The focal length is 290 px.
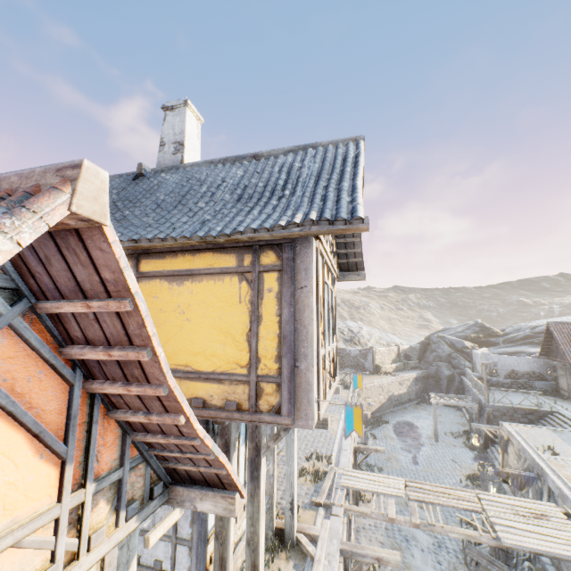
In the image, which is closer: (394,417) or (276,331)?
(276,331)

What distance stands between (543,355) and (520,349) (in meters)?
10.9

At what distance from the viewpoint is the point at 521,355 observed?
3231 centimetres

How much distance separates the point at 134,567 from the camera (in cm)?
335

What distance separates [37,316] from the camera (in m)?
2.25

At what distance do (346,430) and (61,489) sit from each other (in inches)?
135

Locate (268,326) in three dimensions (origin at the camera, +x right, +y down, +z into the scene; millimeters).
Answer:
(-272, 683, 4703)

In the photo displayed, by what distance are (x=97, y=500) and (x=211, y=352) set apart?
2.41 meters

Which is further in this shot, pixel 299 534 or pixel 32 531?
pixel 299 534

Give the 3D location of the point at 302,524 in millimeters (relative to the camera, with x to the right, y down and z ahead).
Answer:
(467, 6410, 7668)

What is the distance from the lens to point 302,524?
25.2ft

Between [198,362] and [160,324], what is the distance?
41.6 inches

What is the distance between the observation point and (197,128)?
9.24 m

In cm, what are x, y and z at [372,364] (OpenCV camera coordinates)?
(1060, 962, 3478)

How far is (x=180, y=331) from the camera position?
5109mm

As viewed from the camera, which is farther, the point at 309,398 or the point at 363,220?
the point at 309,398

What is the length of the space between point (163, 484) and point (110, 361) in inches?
86.4

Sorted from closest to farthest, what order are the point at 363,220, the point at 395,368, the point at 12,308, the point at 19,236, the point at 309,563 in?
1. the point at 19,236
2. the point at 12,308
3. the point at 363,220
4. the point at 309,563
5. the point at 395,368

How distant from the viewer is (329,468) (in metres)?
10.9

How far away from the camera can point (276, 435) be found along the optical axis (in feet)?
16.8

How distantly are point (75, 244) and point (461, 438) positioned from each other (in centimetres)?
2914

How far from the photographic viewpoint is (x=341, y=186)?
5297 mm

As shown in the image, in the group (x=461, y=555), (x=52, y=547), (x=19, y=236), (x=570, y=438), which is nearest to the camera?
(x=19, y=236)
